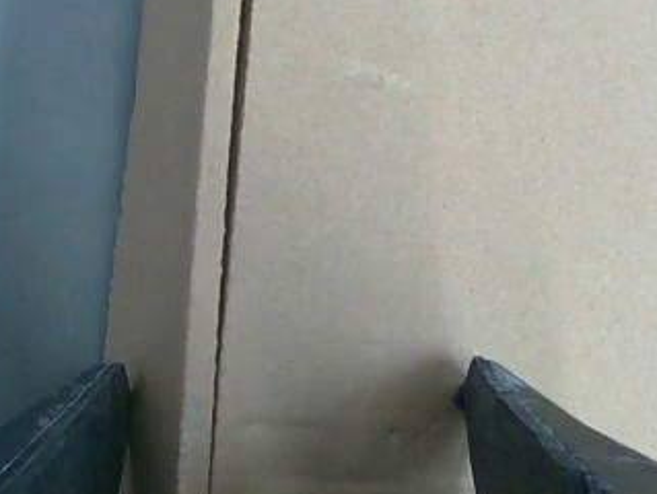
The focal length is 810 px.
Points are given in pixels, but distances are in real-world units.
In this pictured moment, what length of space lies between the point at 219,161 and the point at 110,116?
6.3cm

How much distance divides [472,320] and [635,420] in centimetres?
4.7

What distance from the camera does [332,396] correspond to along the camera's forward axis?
136 millimetres

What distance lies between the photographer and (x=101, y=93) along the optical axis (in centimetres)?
18.4

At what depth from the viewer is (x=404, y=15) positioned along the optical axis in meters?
0.158

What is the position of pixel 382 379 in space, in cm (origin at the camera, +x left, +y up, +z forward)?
(-0.9, -2.3, 14.1)

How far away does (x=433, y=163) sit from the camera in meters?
0.155

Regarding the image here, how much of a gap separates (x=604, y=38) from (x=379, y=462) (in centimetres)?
11.0

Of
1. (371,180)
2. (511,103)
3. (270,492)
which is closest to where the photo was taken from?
(270,492)

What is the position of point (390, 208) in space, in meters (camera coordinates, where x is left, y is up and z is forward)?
(-0.011, 0.007, 0.148)

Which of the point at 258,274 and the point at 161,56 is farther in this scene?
the point at 161,56

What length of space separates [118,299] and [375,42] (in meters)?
0.072

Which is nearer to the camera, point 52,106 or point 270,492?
point 270,492

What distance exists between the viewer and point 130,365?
14.8cm

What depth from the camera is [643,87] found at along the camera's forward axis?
0.619ft

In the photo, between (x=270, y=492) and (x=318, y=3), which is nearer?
(x=270, y=492)

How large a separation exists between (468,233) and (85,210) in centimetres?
8.4

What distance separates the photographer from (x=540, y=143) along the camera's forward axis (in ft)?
0.558

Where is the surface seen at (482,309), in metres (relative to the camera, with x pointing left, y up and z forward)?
(-0.029, -0.012, 0.156)

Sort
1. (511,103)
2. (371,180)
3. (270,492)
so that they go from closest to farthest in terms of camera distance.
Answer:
(270,492), (371,180), (511,103)

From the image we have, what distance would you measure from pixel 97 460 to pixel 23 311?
0.055m

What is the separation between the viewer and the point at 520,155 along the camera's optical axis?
0.547 feet

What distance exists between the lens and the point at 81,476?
0.116 m
